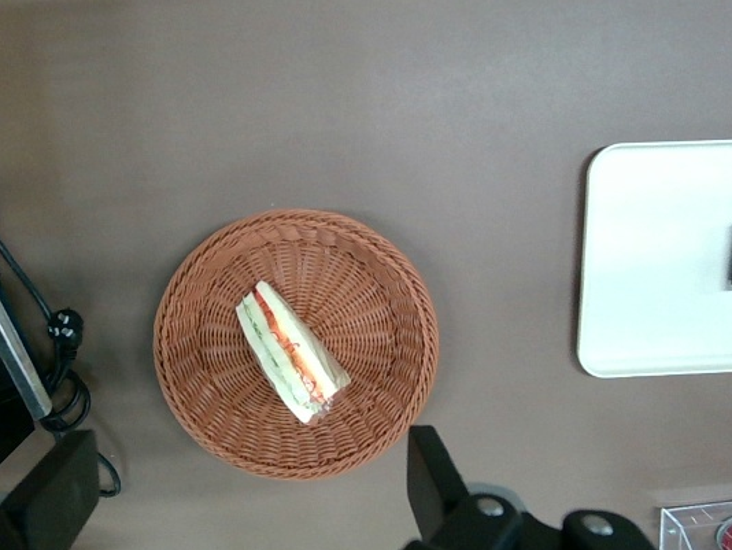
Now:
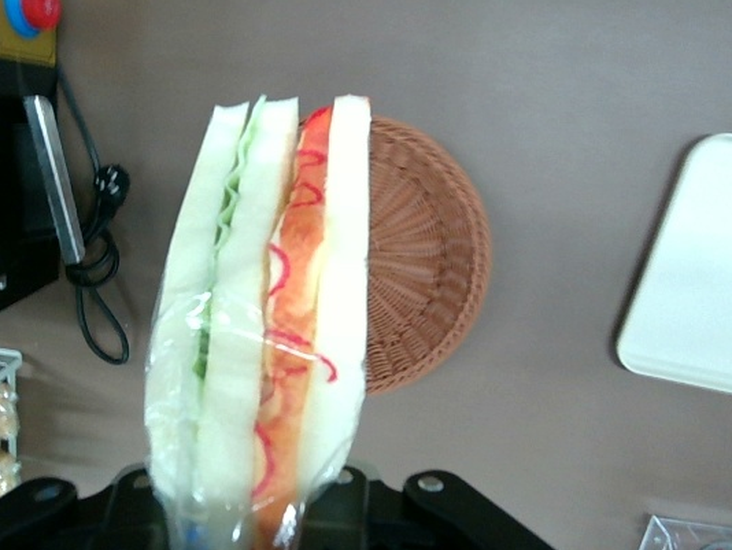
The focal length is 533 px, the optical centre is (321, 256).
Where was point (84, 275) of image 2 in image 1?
[59, 419]
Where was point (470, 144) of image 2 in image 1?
[390, 208]
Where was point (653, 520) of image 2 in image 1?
[663, 513]
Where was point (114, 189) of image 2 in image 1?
[69, 333]
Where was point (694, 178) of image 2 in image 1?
[599, 189]
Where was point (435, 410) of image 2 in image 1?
hidden
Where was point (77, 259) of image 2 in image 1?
[46, 412]
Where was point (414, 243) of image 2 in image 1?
[363, 311]
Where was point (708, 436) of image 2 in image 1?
[688, 419]
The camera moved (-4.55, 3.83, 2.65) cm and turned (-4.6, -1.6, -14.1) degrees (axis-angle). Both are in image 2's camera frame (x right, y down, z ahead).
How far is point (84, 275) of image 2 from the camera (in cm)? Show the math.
In image 1: (59, 419)
Lens distortion: small
Corrected for the turn = (59, 419) rotated by (4.6, 1.6, 14.1) degrees = (56, 307)
Parallax in y = 307 - 275 = 32 px
Pixels from centre = 307 - 256 = 51 px
Depth = (focal length * move down - pixels from centre * move ahead) / parallax = (533 * 3.83 - 51 * 2.65) / 32 = (2041.39 - 135.15) / 32 = 1906.24 / 32 = 59.6 cm
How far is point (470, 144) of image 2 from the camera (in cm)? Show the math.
In image 1: (390, 208)
Lens distortion: small
Corrected for the turn = (390, 208) rotated by (4.6, 1.6, 14.1) degrees = (421, 185)
Parallax in x = 421 - 470 = -49 px
Pixels from centre = 421 - 321 = 100 px
Depth = (focal length * move right - pixels from centre * move ahead) / parallax = (533 * (-4.55) - 100 * 2.65) / (-49) = (-2425.15 - 265) / (-49) = -2690.15 / (-49) = 54.9 cm
